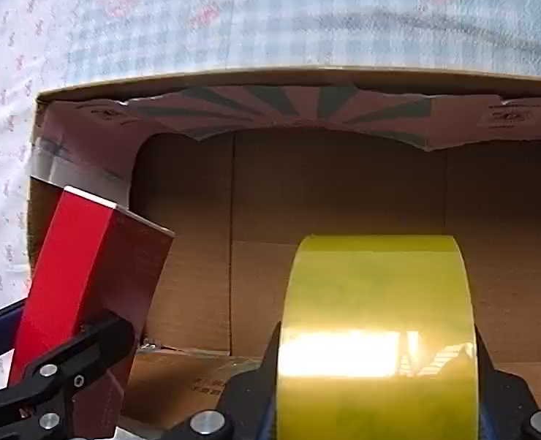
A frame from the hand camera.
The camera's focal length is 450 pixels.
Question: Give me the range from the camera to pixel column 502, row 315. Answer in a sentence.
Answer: The distance between the lens and pixel column 502, row 315 is 23.7cm.

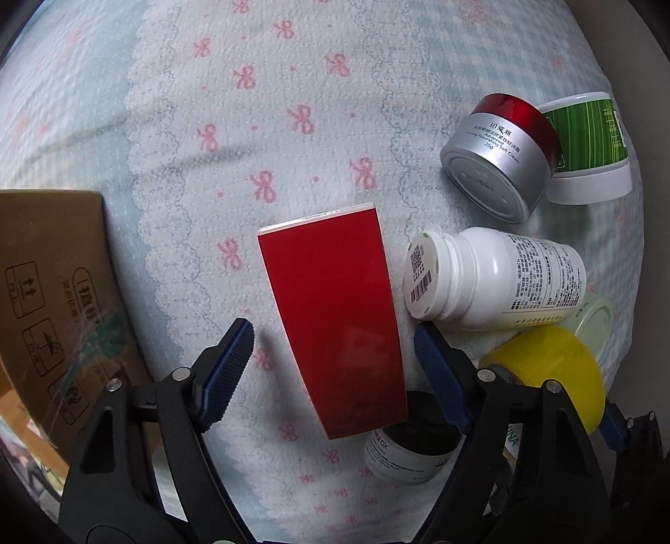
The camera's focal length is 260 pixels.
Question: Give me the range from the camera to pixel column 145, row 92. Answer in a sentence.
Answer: The distance between the lens and pixel column 145, row 92 is 9.7cm.

